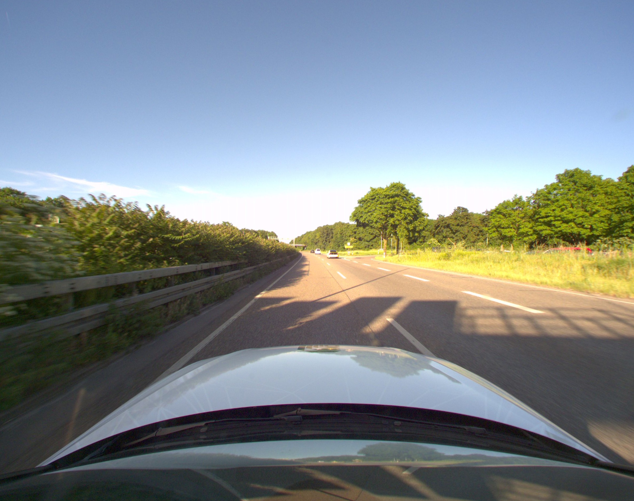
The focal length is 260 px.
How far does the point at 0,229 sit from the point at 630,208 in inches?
1872

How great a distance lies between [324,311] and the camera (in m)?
6.58

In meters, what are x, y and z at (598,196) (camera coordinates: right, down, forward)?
(37.82, -7.25, 34.63)

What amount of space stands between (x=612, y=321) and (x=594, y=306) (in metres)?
1.71

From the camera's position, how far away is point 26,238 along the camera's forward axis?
2.71 meters

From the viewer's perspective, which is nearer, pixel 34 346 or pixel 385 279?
pixel 34 346

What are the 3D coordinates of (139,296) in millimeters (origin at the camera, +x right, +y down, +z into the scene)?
(-3181, 816, 4545)

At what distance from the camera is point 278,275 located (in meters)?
15.9

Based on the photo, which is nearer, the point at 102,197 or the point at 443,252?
the point at 102,197

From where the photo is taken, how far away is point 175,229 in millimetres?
6908

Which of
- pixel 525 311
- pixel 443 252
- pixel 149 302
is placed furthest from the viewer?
pixel 443 252

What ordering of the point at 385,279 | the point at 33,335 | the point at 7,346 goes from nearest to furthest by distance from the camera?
the point at 7,346 → the point at 33,335 → the point at 385,279

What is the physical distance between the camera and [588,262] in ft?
44.4

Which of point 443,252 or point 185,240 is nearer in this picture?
point 185,240

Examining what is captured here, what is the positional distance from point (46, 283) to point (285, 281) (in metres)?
9.95

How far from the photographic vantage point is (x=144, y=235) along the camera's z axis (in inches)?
223

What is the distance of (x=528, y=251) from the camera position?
68.1 feet

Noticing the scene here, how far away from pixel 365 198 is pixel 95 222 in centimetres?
4066

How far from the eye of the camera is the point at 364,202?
4379cm

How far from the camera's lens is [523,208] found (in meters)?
43.9

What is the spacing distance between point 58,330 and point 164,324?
1.93m

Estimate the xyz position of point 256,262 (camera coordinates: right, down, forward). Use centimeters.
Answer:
(-318, 62, 1325)

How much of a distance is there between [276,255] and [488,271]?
1459cm
